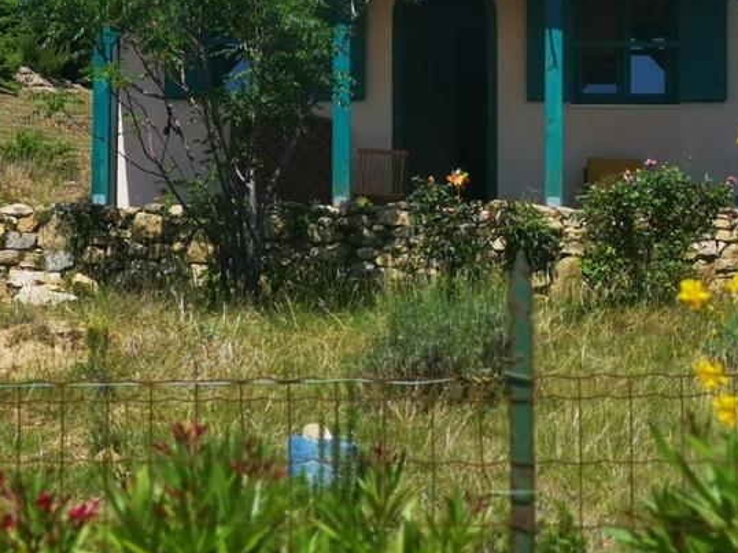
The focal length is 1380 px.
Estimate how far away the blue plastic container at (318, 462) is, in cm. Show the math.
Edge pixels: (287, 454), (356, 454)
Real size: about 26.6 cm
Size in the image = 356 - 287 = 69 px
Depth = focal length * real size / size in the image = 1380 * 26.6 / 69 = 532.0 cm
